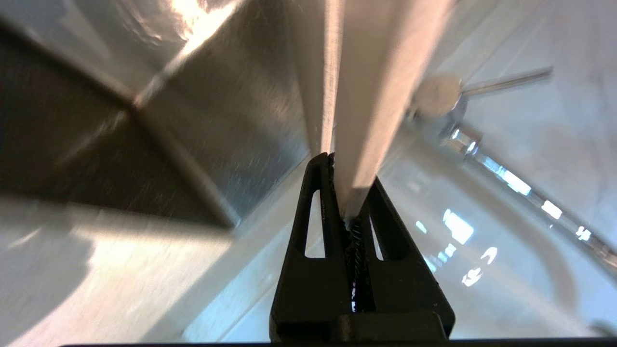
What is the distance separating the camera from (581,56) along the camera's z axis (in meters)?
0.40

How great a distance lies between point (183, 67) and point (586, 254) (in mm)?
515

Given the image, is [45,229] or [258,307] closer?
[45,229]

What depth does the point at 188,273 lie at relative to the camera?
0.27 meters

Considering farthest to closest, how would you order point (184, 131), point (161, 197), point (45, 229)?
point (184, 131)
point (161, 197)
point (45, 229)

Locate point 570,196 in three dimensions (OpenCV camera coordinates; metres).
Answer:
(0.318, 0.027, 0.370)

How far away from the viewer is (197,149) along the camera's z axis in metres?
0.34

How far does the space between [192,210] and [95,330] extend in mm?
110

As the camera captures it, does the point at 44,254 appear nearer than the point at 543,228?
Yes

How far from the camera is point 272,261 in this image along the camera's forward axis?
1.269 ft

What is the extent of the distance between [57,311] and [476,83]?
1.576 feet

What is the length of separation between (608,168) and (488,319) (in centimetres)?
23.4

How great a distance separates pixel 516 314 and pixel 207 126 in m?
0.41

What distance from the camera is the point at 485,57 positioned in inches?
16.44

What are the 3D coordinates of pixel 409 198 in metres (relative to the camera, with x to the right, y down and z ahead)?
(0.129, 0.031, 0.395)

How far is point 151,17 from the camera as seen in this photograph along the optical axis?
0.31 metres

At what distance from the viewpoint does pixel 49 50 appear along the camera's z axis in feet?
0.87

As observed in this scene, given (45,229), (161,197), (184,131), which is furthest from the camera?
(184,131)

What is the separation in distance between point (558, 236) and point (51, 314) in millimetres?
480

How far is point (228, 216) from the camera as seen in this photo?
0.32m

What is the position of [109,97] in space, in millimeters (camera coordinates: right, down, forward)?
(-211, -81, 324)

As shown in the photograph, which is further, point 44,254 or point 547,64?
point 547,64

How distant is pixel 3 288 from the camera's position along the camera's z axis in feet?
0.41
